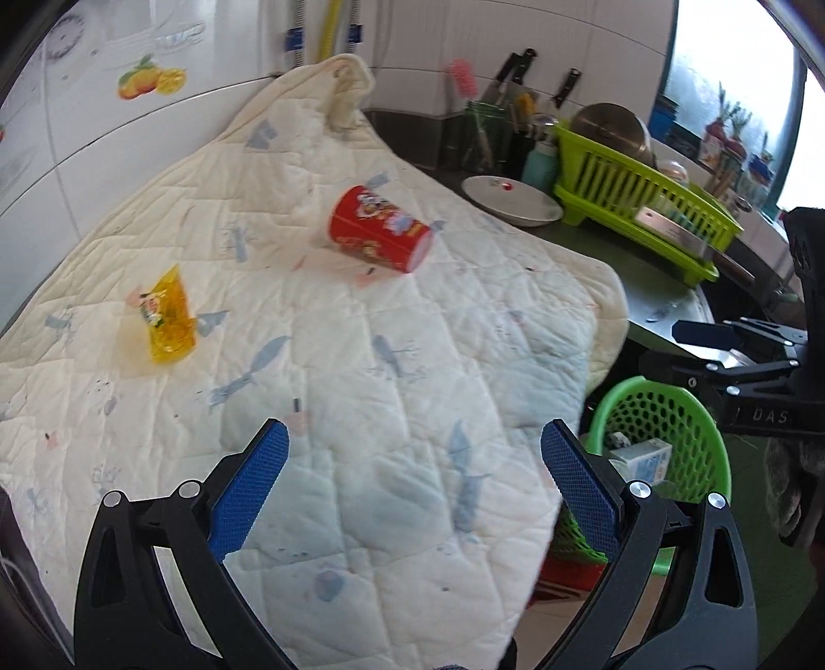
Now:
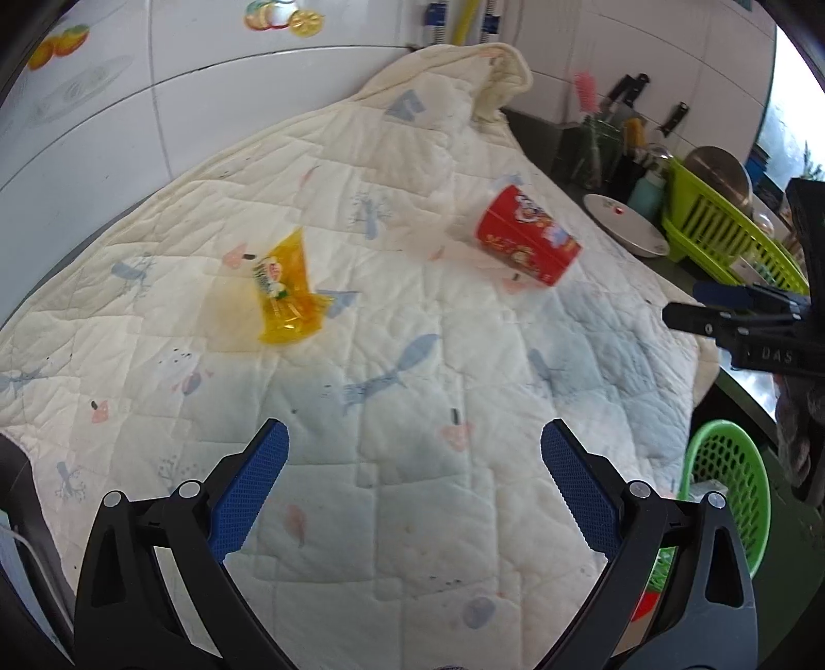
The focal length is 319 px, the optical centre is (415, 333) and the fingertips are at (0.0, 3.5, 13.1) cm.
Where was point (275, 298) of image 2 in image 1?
[155, 327]
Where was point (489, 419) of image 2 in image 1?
[327, 405]
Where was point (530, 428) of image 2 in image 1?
[369, 409]
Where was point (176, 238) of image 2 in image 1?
[88, 289]
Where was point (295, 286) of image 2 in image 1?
[177, 314]
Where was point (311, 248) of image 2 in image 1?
[190, 279]
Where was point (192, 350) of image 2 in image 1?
[110, 379]
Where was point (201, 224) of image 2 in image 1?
[106, 274]
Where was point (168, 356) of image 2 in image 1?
[94, 387]
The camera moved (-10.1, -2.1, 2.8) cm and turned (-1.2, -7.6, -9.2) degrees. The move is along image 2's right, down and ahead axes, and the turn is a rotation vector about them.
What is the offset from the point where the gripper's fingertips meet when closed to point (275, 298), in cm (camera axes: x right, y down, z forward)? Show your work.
Match in image 1: (155, 327)
Lens distortion: too large to triangulate
Depth ≈ 22.5 cm
Right of the camera ≈ -10.6 cm
Down from the camera ≈ -2.6 cm
Offset = (right, down, depth) - fingertips = (-10.6, -2.6, 22.5) - (0.0, 3.5, 13.1) = (-10.6, -6.1, 9.4) cm
Would the fingertips close on that exact spot? no
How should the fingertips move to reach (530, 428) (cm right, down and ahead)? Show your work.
Match in image 1: (369, 409)
Lens distortion: too large to triangulate
Depth ≈ 22.4 cm
Right of the camera ≈ 8.8 cm
Down from the camera ≈ 7.2 cm
Offset = (right, down, depth) - fingertips = (8.8, 7.2, 22.4) - (0.0, 3.5, 13.1) = (8.8, 3.7, 9.3) cm
Would the fingertips close on that exact spot? no
